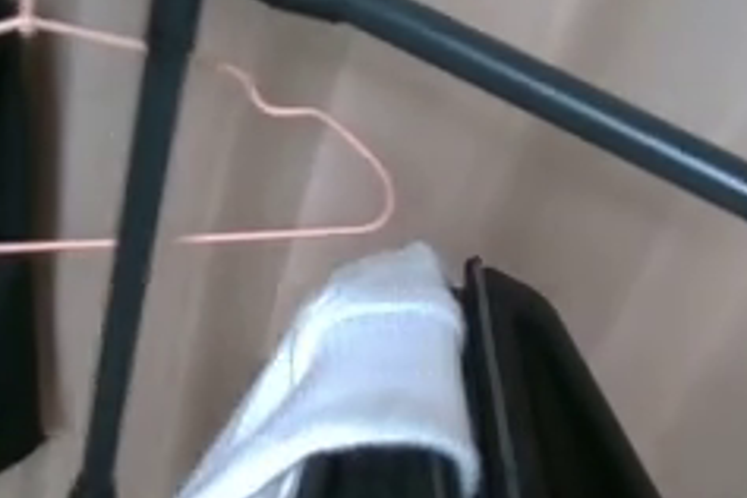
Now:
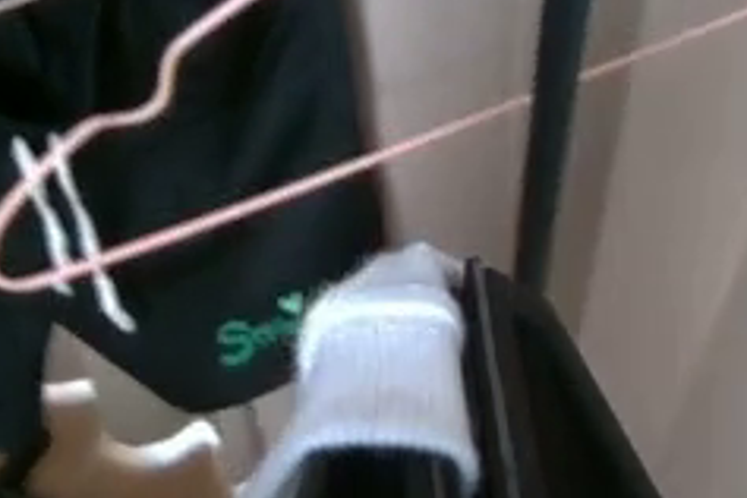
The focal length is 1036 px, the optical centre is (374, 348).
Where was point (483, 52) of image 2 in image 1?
[168, 236]
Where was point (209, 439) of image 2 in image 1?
out of view
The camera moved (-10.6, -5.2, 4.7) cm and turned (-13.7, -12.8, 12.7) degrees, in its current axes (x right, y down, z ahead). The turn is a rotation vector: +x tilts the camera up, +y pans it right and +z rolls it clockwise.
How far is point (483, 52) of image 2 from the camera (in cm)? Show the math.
Match in image 1: (168, 236)
Lens distortion: small
Corrected for the turn = (168, 236) rotated by (13.7, 12.8, -12.7) degrees = (349, 5)
Disparity in x = 349 - 483 = -134 px
Pixels from centre = 349 - 374 = -25 px
Depth = (focal length · move right - pixels from centre · move ahead) / disparity = (1036 · (-10.6) - (-25) · 4.7) / (-134) = (-10981.6 - (-117.5)) / (-134) = -10864.1 / (-134) = 81.1 cm
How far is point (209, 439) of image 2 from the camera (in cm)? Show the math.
Match in image 1: out of view, so can't triangulate
Estimated depth ≈ 156.9 cm
